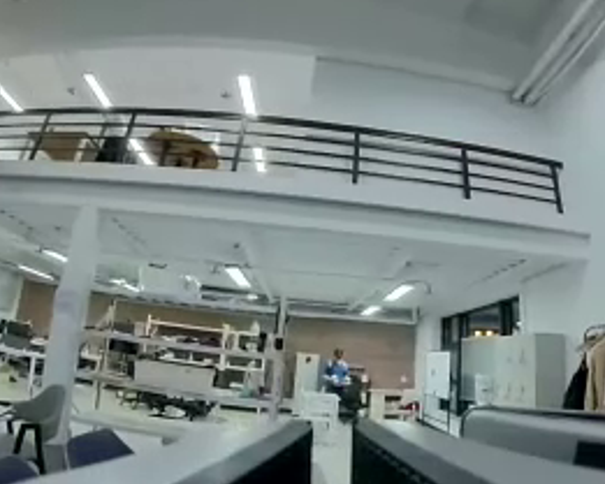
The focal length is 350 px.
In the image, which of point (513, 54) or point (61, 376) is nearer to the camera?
point (61, 376)

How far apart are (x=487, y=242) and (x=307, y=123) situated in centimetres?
237.2

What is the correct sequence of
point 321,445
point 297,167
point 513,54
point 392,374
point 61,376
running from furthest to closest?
point 392,374, point 321,445, point 513,54, point 297,167, point 61,376

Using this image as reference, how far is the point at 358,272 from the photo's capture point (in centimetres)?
534.8

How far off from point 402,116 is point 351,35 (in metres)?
1.293

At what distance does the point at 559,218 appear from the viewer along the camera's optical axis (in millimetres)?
3462

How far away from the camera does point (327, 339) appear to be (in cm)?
713.2

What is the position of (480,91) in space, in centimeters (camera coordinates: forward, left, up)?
(441.7, -249.8, 217.2)

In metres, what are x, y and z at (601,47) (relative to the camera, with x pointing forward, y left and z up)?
(3.109, -3.565, 2.427)

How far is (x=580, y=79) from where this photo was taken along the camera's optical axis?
3.544 meters

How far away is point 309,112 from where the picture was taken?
13.797 feet

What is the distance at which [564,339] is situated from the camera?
11.581 feet

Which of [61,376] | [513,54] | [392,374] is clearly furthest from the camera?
[392,374]

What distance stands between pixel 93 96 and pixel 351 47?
508.5 cm

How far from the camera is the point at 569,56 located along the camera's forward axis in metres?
3.429

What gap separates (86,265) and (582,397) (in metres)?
4.906

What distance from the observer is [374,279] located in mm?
5456

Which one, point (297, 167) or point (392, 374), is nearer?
point (297, 167)

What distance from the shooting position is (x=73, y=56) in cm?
518.9

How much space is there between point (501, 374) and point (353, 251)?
262.6 cm

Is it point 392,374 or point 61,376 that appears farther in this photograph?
point 392,374

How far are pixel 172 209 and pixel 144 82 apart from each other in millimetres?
3913

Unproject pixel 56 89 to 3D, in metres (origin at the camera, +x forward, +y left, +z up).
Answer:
(5.910, 4.833, 3.011)
